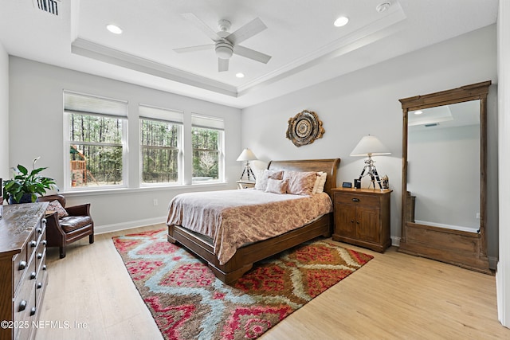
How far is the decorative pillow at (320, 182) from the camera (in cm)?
390.7
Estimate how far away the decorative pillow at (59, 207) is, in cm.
311.8
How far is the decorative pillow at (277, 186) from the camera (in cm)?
391.0
